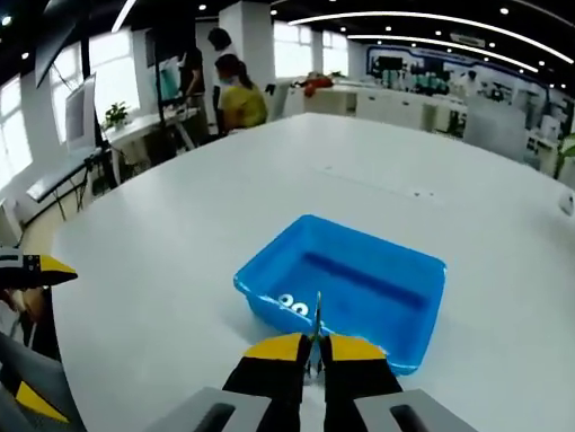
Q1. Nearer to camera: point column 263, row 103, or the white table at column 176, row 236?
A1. The white table at column 176, row 236

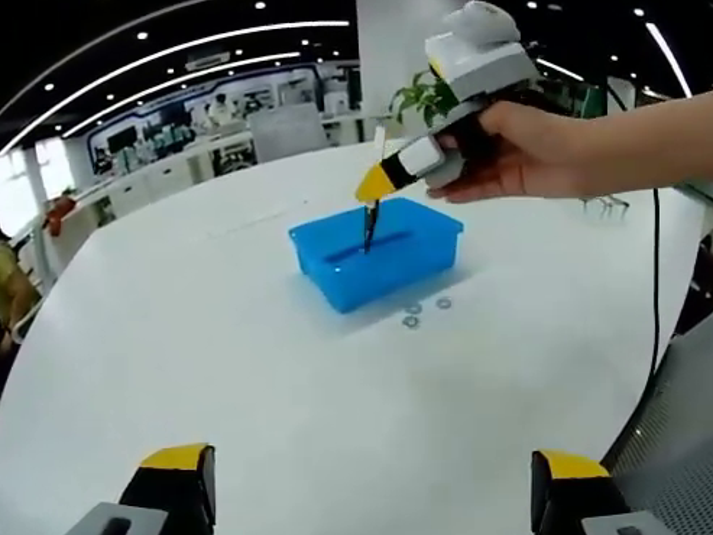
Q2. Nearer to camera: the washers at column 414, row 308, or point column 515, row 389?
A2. Point column 515, row 389

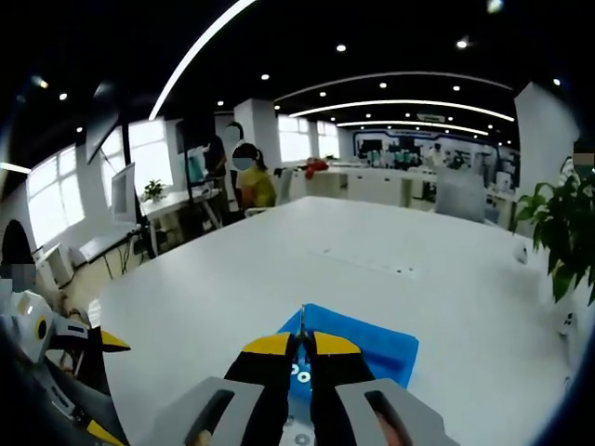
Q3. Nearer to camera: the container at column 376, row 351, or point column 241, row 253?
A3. The container at column 376, row 351

